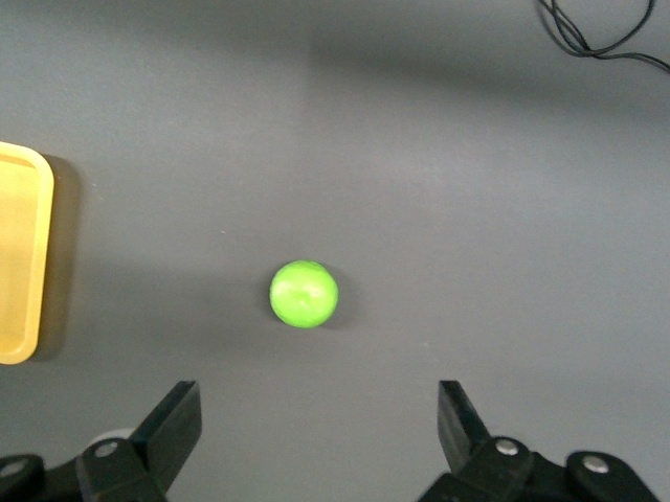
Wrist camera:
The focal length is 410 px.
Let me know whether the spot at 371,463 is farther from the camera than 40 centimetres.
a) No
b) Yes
b
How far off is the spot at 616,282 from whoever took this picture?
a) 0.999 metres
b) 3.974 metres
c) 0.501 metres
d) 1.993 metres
c
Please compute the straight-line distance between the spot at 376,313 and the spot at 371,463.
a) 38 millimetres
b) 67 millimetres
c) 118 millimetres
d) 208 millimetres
d
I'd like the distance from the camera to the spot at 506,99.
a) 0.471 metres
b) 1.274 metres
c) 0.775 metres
a
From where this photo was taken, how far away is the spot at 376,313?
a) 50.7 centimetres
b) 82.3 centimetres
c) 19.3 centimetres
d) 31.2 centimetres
a
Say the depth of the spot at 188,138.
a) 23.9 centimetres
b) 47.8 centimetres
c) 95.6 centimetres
b
